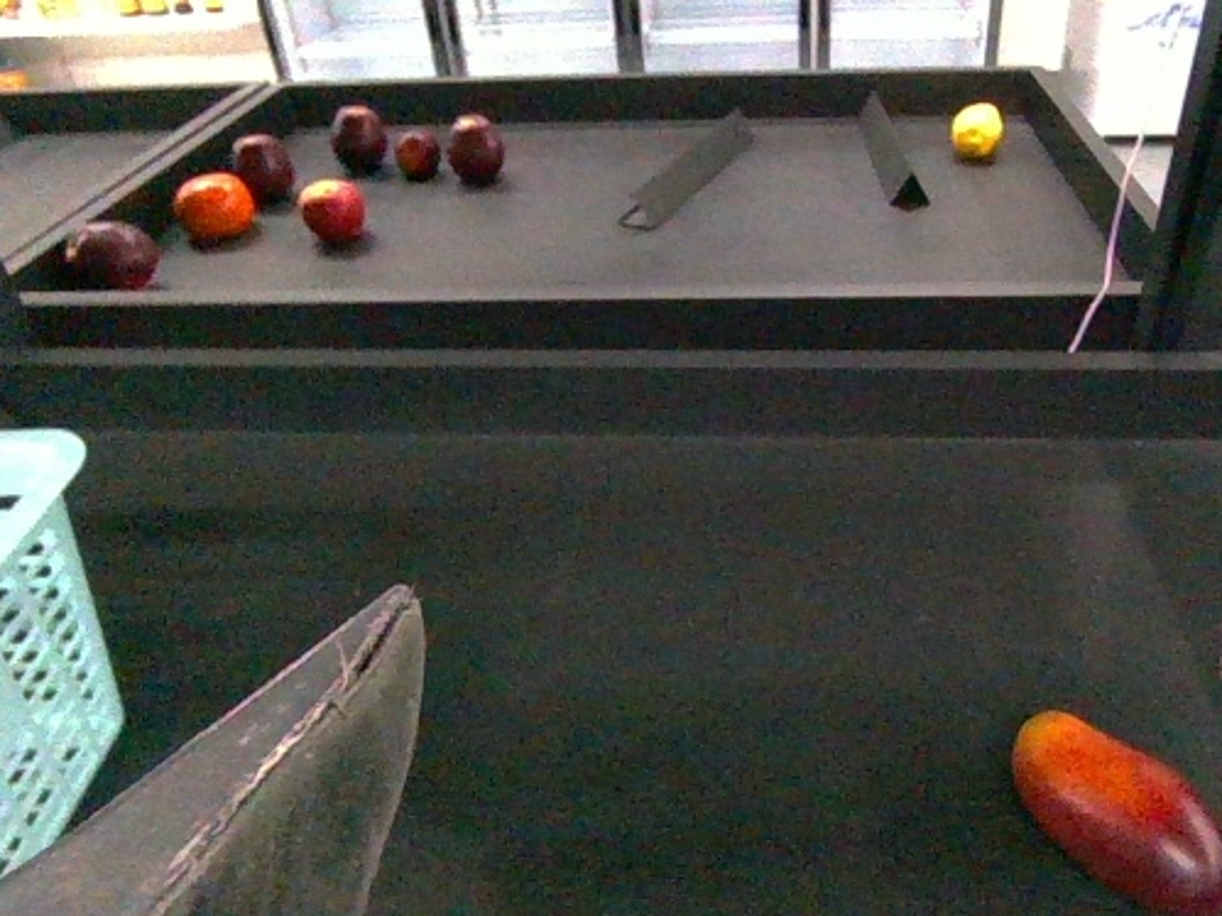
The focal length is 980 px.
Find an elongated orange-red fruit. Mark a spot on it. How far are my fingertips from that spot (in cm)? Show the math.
Where the fingertips would meet: pixel (819, 630), depth ~ 10.0 cm
Elongated orange-red fruit: pixel (1125, 816), depth ~ 46.8 cm
Forward = object depth - fingertip depth = 46.8 - 10.0 = 36.8 cm
Right of the fingertips ~ 17.7 cm
Down from the fingertips ~ 17.4 cm
Distance = sqrt(forward**2 + right**2 + down**2) = sqrt(36.8**2 + 17.7**2 + 17.4**2) = 44.4 cm
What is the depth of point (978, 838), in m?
0.503
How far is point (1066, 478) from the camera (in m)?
0.772
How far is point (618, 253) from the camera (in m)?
1.107
